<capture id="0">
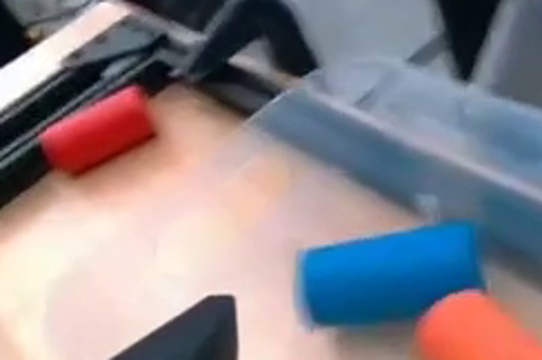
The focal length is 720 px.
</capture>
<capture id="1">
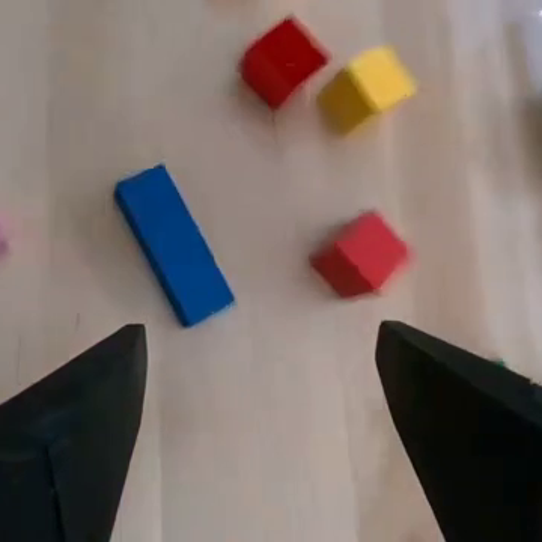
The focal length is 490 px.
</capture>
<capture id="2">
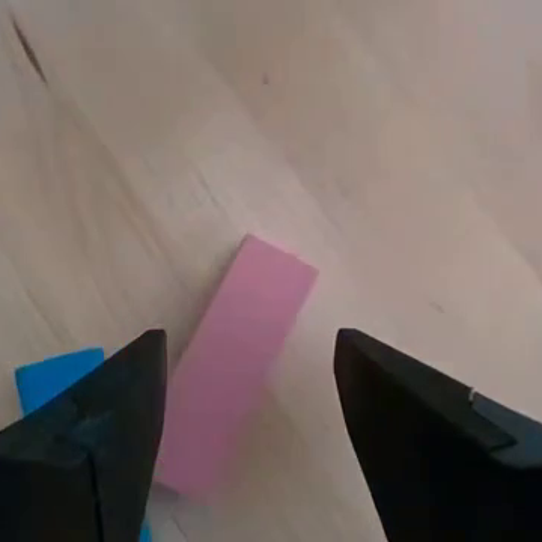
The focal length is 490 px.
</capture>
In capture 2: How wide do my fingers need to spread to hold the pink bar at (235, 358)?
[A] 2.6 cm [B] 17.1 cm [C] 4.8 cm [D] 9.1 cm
[A]
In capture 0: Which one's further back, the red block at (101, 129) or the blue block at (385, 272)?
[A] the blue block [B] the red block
[B]
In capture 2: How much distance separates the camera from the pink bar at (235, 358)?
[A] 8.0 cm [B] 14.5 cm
[B]
